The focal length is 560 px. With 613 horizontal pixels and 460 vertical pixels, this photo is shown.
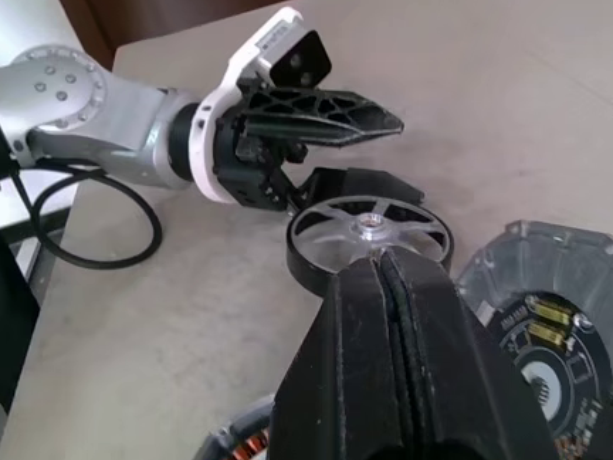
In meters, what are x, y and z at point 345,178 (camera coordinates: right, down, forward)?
(0.023, -0.030, 0.330)

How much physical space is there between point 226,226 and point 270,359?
0.116 metres

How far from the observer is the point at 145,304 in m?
0.326

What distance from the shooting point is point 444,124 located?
0.403m

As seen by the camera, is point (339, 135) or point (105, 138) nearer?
point (339, 135)

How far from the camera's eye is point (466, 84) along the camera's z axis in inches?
17.40

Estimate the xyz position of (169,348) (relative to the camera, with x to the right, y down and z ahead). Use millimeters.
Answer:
(-71, 61, 295)

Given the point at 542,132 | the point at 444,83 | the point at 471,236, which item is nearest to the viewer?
the point at 471,236

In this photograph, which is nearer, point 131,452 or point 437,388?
point 437,388

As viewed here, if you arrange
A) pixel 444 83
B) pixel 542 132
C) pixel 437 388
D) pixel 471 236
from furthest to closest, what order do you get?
pixel 444 83
pixel 542 132
pixel 471 236
pixel 437 388

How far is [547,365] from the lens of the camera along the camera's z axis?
14.0 centimetres

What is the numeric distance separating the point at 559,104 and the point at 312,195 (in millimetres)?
198

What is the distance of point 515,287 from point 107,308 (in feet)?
0.821

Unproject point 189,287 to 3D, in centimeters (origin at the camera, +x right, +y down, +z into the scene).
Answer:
(-6.7, 3.3, 32.7)

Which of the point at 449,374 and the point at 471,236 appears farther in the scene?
the point at 471,236

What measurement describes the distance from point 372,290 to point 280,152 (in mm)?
232

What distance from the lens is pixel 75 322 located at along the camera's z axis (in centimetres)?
33.0

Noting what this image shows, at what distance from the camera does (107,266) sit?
13.94 inches

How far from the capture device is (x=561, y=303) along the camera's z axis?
0.139 metres

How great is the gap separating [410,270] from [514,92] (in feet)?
1.234

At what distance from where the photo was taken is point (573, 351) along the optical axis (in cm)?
13.4

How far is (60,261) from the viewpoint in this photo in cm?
38.2
